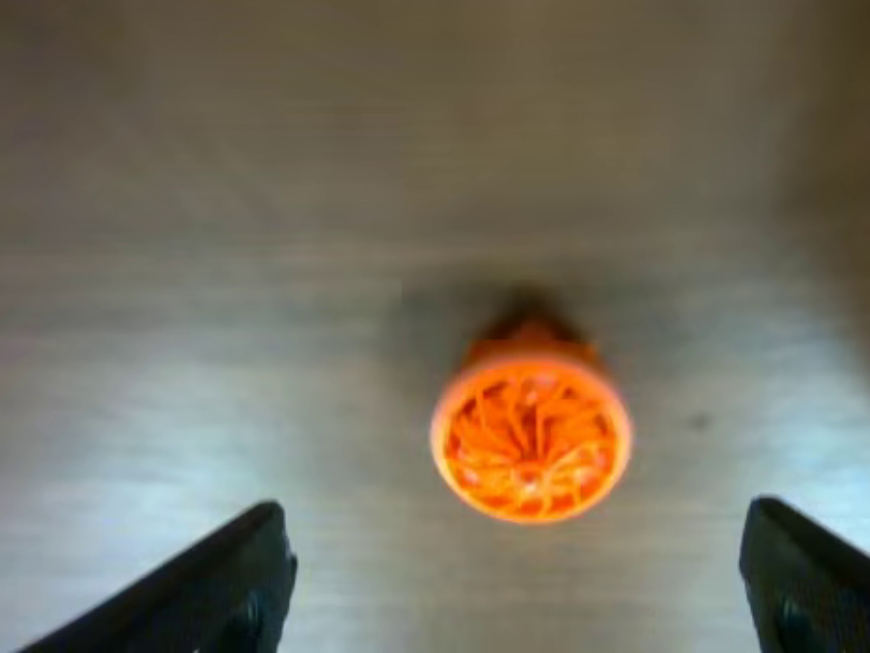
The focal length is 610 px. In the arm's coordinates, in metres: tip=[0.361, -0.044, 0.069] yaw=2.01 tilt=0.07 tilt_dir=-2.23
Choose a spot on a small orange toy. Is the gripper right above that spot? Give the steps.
Small orange toy: pixel (531, 435)
Spot straight below the gripper: (527, 368)
Gap right in the image ≈ 0.001 m
Gap up in the image ≈ -0.016 m
Image right, in the arm's axes = (cos(yaw), sin(yaw)) = (cos(2.01), sin(2.01)) = (-0.425, 0.905)
Image up, in the arm's axes = (-sin(yaw), cos(yaw)) = (-0.905, -0.425)
Move = gap right × image right + gap up × image up = 0.001 × (-0.425, 0.905) + (-0.016) × (-0.905, -0.425) = (0.014, 0.008) m
Target = tip + move = (0.361, -0.044) + (0.014, 0.008) = (0.375, -0.036) m
Length of the move = √(0.014² + 0.008²) = 0.016 m
Lined up (within 0.02 m)? 0.016 < 0.02, so yes
